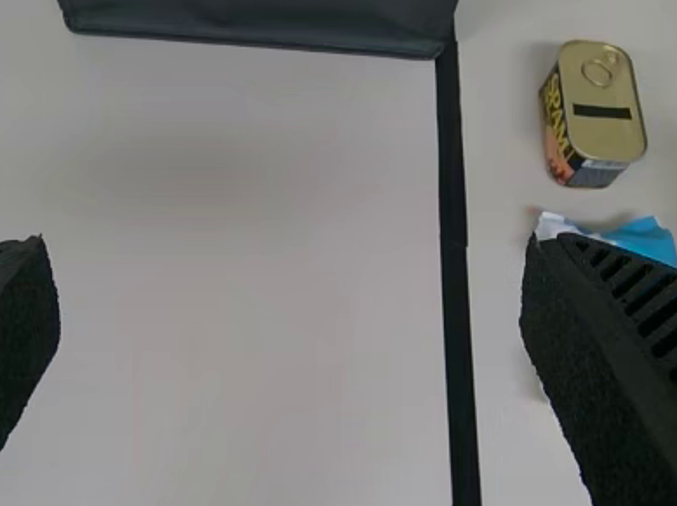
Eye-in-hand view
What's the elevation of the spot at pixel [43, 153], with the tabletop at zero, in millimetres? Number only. 0
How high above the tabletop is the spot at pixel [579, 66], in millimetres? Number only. 45
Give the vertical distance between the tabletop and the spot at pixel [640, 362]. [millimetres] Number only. 355
